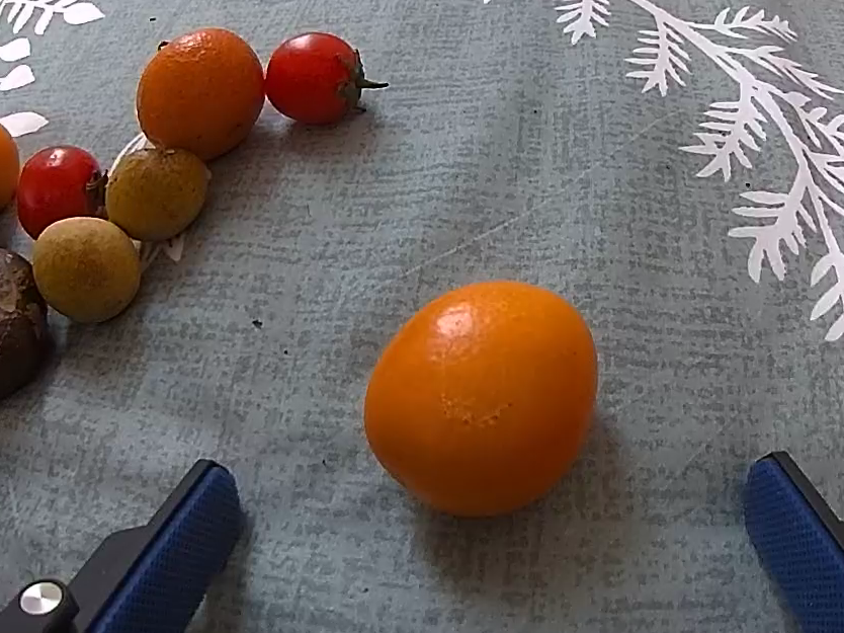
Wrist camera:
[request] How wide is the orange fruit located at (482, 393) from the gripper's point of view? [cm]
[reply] 3.5 cm.
